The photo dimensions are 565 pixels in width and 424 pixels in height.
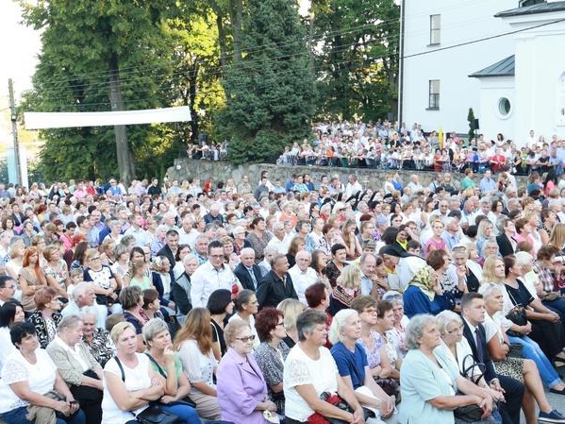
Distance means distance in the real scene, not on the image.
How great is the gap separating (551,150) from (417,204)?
9486 millimetres

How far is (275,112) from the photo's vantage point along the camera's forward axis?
30805 mm

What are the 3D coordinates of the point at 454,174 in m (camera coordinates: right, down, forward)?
(4.98, -1.09, 24.08)

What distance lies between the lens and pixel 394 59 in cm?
4246

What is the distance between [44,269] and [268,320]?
4.04 meters

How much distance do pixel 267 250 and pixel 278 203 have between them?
6825mm

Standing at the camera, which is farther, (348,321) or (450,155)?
(450,155)

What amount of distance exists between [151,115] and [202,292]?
24894mm

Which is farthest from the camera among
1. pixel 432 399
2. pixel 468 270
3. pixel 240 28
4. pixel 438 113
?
pixel 438 113

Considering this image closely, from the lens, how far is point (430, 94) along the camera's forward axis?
38732 millimetres

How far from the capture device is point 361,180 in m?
26.5

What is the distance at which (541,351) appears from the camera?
861cm

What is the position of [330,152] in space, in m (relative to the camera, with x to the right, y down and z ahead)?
(1.66, -2.05, 28.54)

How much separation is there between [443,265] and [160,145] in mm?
34541

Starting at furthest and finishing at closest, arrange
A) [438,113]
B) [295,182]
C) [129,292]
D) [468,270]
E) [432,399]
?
[438,113], [295,182], [468,270], [129,292], [432,399]

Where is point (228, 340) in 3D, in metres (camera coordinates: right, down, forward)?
(-0.44, 1.05, 6.76)

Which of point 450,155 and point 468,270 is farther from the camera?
point 450,155

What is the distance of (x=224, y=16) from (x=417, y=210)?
24.4m

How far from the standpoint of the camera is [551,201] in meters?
14.2

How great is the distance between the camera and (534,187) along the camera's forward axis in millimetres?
18674

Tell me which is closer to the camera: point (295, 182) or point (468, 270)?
point (468, 270)

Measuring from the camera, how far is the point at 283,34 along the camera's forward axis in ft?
100

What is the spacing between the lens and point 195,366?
7074 millimetres
